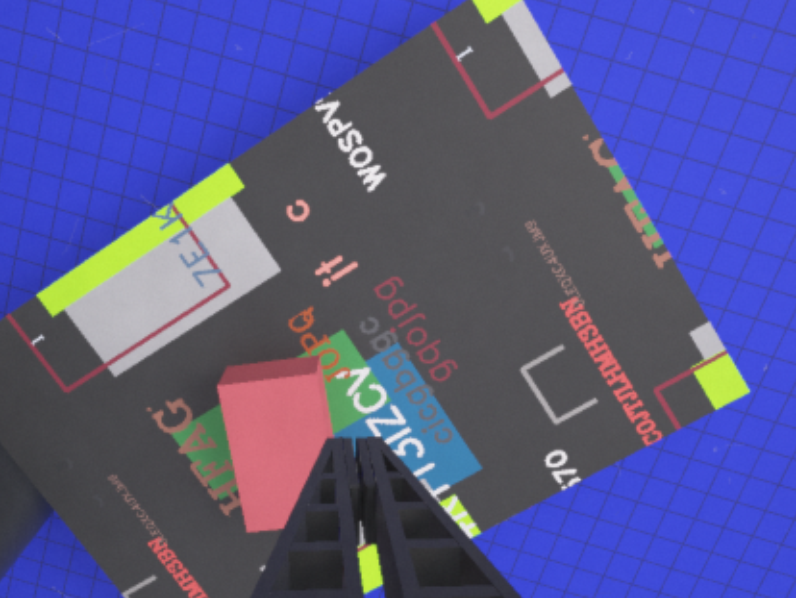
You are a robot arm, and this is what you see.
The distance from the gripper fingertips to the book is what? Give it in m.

0.090 metres

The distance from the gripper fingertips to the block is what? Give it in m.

0.081 metres

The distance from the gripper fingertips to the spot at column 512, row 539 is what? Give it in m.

0.172 metres

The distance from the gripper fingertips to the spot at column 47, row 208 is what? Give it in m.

0.179 metres

